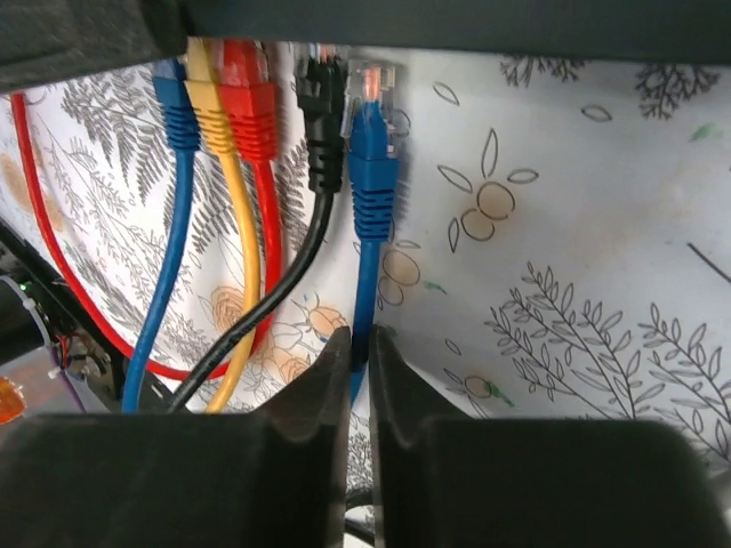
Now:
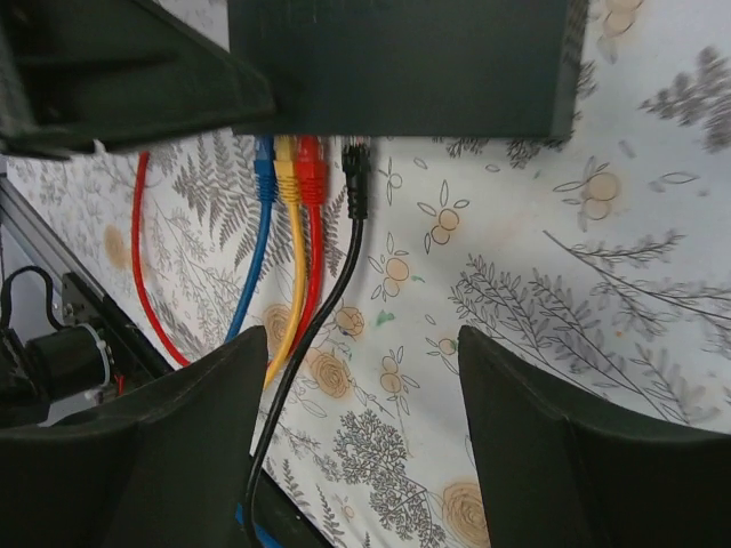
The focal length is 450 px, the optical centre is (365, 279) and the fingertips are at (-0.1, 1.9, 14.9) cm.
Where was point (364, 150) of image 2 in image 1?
[336, 68]
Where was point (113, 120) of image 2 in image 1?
out of view
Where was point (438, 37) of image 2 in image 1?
out of view
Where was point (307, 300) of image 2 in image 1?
[266, 287]
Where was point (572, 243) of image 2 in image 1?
out of view
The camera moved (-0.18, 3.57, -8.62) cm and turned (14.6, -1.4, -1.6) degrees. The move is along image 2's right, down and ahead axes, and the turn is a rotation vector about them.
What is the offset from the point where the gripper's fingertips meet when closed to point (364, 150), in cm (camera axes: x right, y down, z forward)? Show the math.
In image 1: (336, 68)
Lens distortion: small
Without the rotation = (336, 68) rotated by (-14.6, 1.4, 1.6) degrees = (353, 195)
Disparity in y = 195 - 150 = 45 px
Pixels from centre = 195 - 279 = -84 px
Depth = (focal length * move down - pixels from centre * move ahead) / disparity = (450 * 3.57 - (-84) * (-8.62)) / 45 = (1606.5 - 724.08) / 45 = 882.42 / 45 = 19.6 cm
Right of the camera = (x - centre x) * depth / focal length = (364 - 365) * 19.6 / 450 = 0.0 cm
Down from the camera = (y - centre y) * depth / focal length = (150 - 279) * 19.6 / 450 = -5.6 cm
From the fingertips = (right, down, depth) - fingertips = (0.0, -5.6, 19.6) - (-0.1, 1.9, 14.9) = (0.1, -7.5, 4.7) cm
Is that point where the fingertips would close? no
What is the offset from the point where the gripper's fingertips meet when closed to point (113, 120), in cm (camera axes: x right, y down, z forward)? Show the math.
In image 1: out of view, so can't triangulate
Depth by eye ~ 16.1 cm
Right of the camera = (x - centre x) * depth / focal length = (113 - 365) * 16.1 / 450 = -9.0 cm
Down from the camera = (y - centre y) * depth / focal length = (120 - 279) * 16.1 / 450 = -5.7 cm
From the fingertips = (right, down, depth) - fingertips = (-9.0, -5.7, 16.1) - (-0.1, 1.9, 14.9) = (-8.9, -7.6, 1.2) cm
Is that point where the fingertips would close? no
